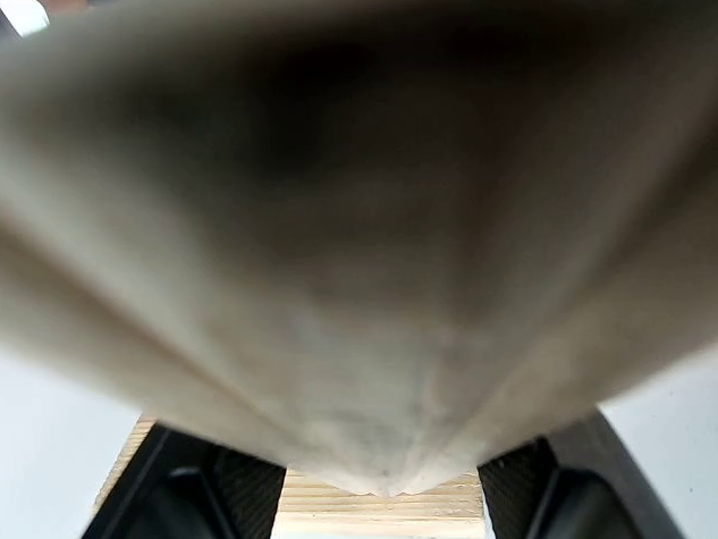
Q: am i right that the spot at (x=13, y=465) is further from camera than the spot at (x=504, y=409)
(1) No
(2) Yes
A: (2) Yes
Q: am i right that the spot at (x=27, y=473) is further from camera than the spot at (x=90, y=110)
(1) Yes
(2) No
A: (1) Yes
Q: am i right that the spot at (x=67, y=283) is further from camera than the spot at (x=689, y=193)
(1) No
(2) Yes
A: (2) Yes
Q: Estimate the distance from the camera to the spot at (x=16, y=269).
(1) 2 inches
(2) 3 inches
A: (2) 3 inches
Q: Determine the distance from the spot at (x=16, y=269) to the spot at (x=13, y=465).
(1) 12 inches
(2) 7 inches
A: (1) 12 inches
